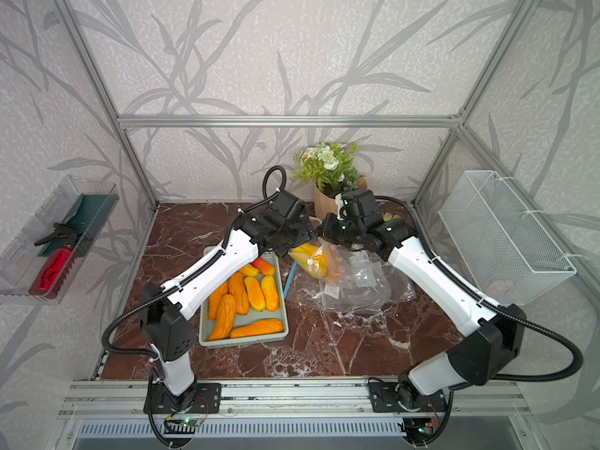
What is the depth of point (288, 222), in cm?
60.6
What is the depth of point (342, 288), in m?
0.96
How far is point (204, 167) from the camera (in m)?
1.13
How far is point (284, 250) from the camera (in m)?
0.71
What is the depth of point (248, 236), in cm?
52.8
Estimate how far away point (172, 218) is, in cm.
117.2
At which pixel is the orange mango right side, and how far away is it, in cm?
(267, 284), 91.9 cm
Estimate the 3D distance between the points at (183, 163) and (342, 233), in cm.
74.7
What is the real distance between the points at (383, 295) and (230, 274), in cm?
62.9
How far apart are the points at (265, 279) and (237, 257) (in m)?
0.44
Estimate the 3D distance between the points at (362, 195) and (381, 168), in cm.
64.7
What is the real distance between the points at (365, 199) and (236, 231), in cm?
28.0
